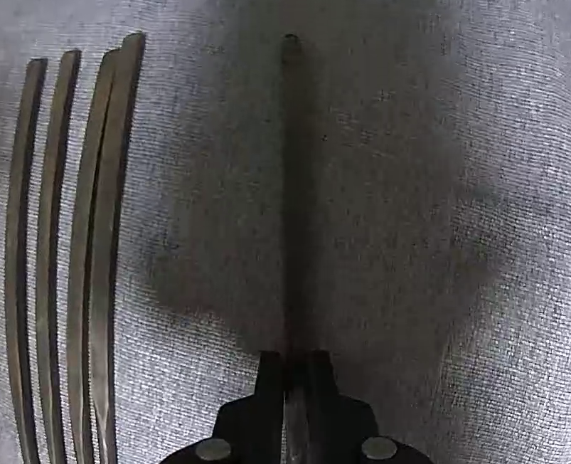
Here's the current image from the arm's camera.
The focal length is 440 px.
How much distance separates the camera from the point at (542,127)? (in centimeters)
14.1
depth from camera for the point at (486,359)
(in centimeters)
13.9
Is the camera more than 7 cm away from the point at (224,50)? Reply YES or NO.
YES
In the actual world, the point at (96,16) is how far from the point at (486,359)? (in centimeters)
20.1
